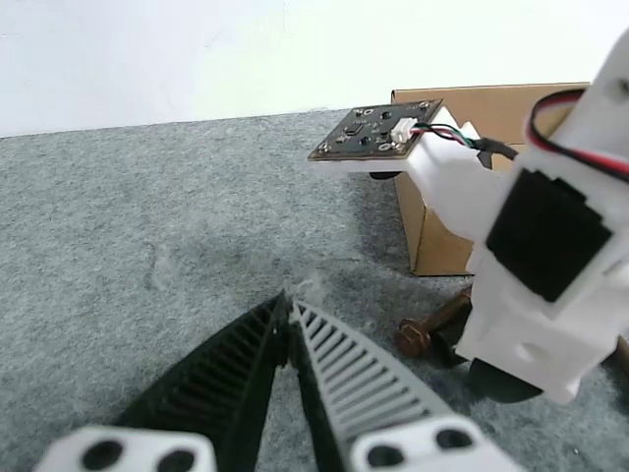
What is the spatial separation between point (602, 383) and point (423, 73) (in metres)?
0.31

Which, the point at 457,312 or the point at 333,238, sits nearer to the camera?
the point at 457,312

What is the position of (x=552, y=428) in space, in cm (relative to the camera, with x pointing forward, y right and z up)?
(19.2, 10.3, -8.3)

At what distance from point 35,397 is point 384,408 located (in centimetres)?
20.6

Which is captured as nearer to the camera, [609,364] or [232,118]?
[609,364]

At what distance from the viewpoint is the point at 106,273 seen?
28.0 cm

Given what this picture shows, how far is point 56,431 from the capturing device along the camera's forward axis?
204mm

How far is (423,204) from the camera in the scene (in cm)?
23.4

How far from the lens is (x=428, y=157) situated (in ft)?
0.59

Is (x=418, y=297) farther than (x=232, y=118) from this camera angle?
No

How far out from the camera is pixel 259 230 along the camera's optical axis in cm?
30.3

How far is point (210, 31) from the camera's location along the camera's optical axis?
38.4cm

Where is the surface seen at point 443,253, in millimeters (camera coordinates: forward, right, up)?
(248, 72, -10)

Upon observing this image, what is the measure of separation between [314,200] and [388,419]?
0.25 m

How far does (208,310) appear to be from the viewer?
253 mm

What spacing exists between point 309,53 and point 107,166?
20.3cm

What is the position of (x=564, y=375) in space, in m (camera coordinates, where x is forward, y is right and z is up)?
(0.147, 0.082, -0.046)

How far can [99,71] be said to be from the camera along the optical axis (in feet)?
1.31

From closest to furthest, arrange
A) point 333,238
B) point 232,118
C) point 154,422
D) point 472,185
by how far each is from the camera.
point 154,422 → point 472,185 → point 333,238 → point 232,118

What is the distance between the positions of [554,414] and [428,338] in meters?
0.06

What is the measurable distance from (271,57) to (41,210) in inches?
9.02

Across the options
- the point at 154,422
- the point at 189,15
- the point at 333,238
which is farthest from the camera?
the point at 189,15

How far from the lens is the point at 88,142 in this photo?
0.41 meters
